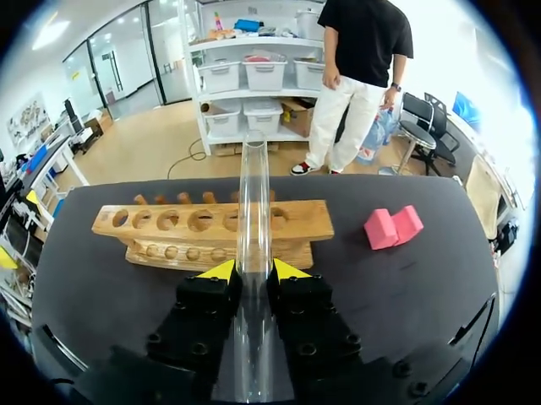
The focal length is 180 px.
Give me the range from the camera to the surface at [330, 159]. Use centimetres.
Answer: 132.0cm.
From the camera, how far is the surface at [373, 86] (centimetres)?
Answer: It's roughly 66.3cm from the lens.
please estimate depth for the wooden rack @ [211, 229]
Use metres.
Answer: It's 0.133m away.
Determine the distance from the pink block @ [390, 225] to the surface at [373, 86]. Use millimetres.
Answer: It's about 896mm.
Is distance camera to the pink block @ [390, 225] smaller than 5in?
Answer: No.
